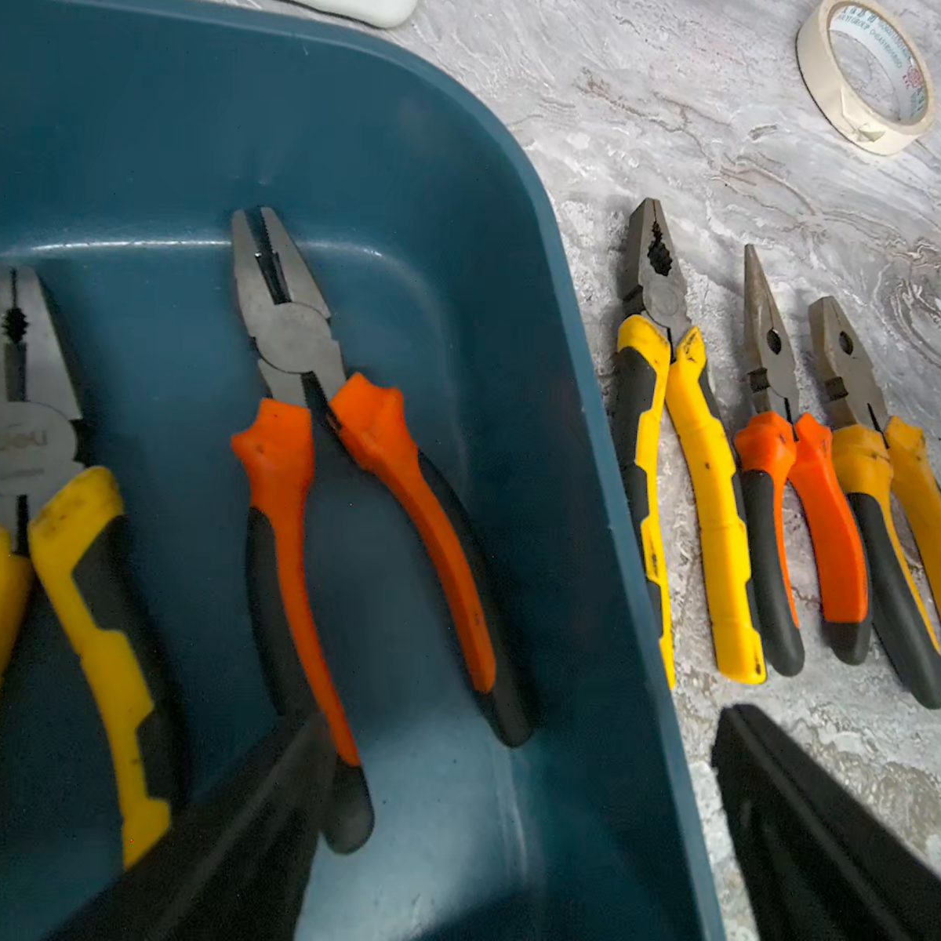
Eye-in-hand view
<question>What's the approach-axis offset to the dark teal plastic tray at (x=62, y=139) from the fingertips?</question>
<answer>3.1 inches.</answer>
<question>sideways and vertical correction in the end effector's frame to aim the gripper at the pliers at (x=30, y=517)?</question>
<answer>Left by 4.4 inches, up by 0.8 inches.</answer>
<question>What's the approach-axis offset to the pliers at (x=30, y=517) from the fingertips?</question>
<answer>1.4 inches.</answer>
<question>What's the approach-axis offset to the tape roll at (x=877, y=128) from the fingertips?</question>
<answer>10.9 inches.</answer>
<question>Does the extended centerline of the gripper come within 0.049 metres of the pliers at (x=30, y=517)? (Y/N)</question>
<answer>N.</answer>
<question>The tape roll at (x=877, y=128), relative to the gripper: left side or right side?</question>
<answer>Right.</answer>
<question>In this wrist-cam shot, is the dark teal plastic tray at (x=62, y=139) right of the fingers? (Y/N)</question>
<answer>N.</answer>
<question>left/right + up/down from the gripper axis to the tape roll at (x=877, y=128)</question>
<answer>Right by 7.8 inches, up by 4.1 inches.</answer>
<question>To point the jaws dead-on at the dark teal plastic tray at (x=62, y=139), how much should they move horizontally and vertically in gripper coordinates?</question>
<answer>Left by 4.3 inches, up by 3.6 inches.</answer>
